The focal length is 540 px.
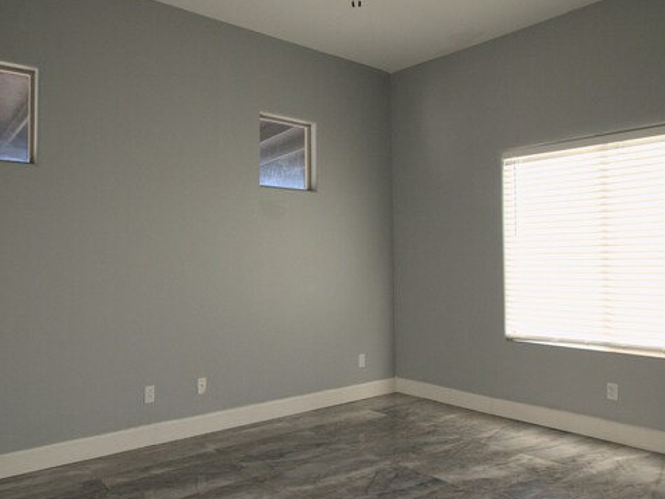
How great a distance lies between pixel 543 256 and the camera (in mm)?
4533

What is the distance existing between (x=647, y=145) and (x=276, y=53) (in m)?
3.02

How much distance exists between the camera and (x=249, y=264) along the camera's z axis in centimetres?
449

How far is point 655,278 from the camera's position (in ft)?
12.8

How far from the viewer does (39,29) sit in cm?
341

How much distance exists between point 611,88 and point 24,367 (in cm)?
453

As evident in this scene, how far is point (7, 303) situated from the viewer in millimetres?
3262

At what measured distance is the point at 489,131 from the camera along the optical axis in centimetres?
486

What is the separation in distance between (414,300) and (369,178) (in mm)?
1313

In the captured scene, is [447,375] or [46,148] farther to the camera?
[447,375]

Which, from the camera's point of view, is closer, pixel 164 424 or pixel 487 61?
pixel 164 424

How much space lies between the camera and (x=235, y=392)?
4365 millimetres

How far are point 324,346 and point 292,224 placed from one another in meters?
1.18

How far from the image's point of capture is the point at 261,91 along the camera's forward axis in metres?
4.61

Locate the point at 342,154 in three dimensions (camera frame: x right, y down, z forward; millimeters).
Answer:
(90, -926, 5269)

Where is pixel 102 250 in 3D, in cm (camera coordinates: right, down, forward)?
(-161, 1, 367)

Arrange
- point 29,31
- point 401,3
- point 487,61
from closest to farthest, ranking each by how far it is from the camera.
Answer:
1. point 29,31
2. point 401,3
3. point 487,61

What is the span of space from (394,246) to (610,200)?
2.14 metres

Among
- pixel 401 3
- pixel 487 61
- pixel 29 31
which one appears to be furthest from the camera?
pixel 487 61

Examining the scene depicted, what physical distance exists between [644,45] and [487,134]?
1324 millimetres

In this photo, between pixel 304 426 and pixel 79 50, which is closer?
pixel 79 50

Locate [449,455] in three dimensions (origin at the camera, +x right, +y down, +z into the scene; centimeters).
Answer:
(79, 139, 375)

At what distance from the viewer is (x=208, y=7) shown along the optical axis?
4092 mm
